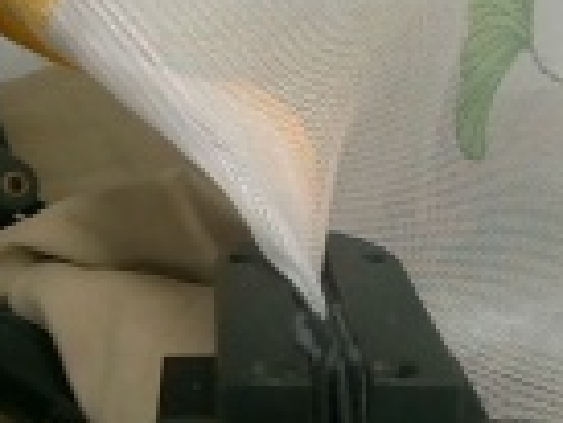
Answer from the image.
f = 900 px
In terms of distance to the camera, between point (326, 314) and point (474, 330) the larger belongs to point (474, 330).
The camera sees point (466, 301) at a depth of 8.2 in.
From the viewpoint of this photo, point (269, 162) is 4.9 in away.
